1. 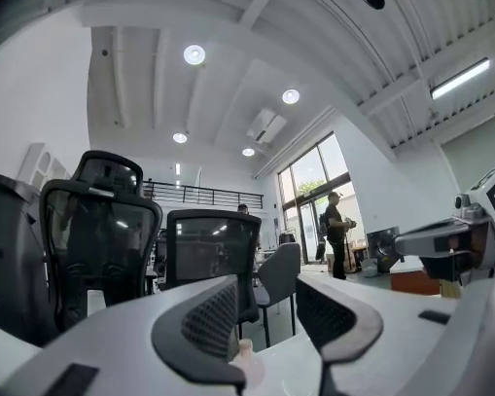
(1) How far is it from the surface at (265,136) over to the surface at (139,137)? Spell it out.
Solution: Five hundred eight centimetres.
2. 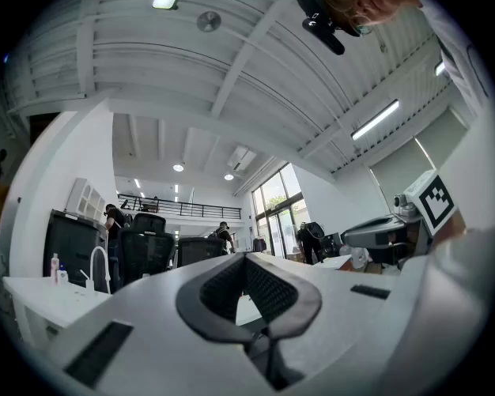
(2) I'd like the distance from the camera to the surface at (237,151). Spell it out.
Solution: Five hundred forty-eight centimetres.
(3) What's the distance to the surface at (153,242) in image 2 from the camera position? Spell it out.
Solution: Eighty-four centimetres.
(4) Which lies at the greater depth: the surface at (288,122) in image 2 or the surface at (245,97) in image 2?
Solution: The surface at (288,122) in image 2.
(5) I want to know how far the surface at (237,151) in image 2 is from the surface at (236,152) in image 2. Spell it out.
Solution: Six centimetres.
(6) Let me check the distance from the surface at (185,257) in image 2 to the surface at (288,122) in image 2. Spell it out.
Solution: Two hundred forty-two centimetres.
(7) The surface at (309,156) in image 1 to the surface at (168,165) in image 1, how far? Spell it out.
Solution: Five hundred eighty centimetres.
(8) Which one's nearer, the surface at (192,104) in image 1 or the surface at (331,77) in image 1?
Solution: The surface at (331,77) in image 1.
